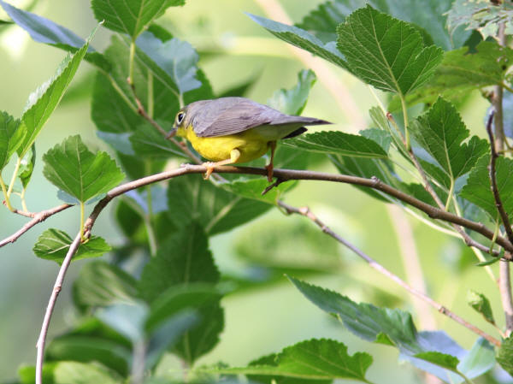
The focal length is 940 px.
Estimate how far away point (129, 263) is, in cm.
96.5
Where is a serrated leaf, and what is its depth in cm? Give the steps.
Pixel: (313, 363)
Endpoints: (221, 369), (371, 359)
Span in pixels = sqrt((371 - 221)**2 + (369 - 359)**2) = 150 px
Physical span ~ 10.7 cm
Depth = focal length * physical span / span in pixels = 940 * 10.7 / 150 = 67.1 cm
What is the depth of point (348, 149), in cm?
63.7
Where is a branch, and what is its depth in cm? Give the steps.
Pixel: (386, 272)
Endpoints: (280, 202), (499, 345)
Span in pixels = sqrt((499 - 280)**2 + (345 - 202)**2) = 262 px
Physical span ~ 20.0 cm
Depth = focal length * physical span / span in pixels = 940 * 20.0 / 262 = 71.8 cm
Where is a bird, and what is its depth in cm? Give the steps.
Pixel: (236, 129)
Endpoints: (173, 129), (328, 122)
Span in pixels = sqrt((328 - 173)**2 + (129 - 122)**2) = 155 px
Physical span ~ 12.2 cm
Depth = focal length * physical span / span in pixels = 940 * 12.2 / 155 = 74.0 cm
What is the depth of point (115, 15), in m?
0.709
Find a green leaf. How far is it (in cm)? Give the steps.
Pixel: (380, 325)
Endpoints: (289, 279), (456, 359)
Span in pixels = sqrt((456 - 289)**2 + (359 - 279)**2) = 185 px
Physical span ~ 13.5 cm
Depth = focal length * physical span / span in pixels = 940 * 13.5 / 185 = 68.6 cm
